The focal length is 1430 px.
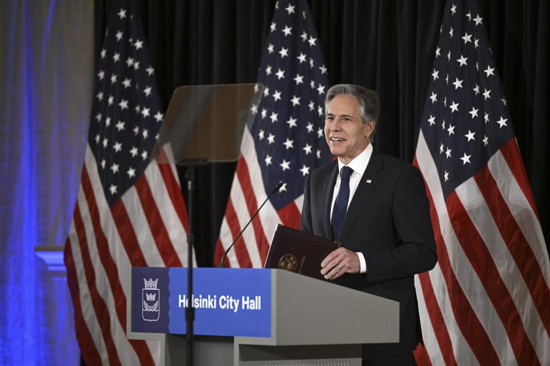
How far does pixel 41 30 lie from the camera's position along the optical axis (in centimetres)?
1173

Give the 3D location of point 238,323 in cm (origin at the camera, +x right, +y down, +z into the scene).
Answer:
(-11, 41, 409)

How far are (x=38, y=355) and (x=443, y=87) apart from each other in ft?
14.8

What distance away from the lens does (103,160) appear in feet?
34.7

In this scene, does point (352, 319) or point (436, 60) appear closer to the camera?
point (352, 319)

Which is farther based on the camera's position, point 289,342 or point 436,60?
point 436,60

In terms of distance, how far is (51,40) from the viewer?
11.7 m

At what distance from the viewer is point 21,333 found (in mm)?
11469

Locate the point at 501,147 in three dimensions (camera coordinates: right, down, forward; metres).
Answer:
(1.28, -0.20, 8.04)

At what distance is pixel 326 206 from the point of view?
5.64 meters

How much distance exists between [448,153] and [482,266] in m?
0.74

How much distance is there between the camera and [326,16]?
9.89 m

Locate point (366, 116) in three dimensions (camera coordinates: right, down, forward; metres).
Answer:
(0.37, -0.27, 5.79)

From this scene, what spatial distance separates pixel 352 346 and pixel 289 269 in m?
0.36

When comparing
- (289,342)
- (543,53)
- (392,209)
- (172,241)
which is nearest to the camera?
(289,342)

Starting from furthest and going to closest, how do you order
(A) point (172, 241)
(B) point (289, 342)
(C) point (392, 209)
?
(A) point (172, 241), (C) point (392, 209), (B) point (289, 342)

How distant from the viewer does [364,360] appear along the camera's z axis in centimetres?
509

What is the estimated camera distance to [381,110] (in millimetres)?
9430

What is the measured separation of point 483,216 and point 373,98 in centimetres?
236

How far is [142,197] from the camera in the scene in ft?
33.8

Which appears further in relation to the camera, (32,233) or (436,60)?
(32,233)

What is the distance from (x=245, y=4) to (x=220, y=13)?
20 cm

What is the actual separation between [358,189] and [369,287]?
16.0 inches
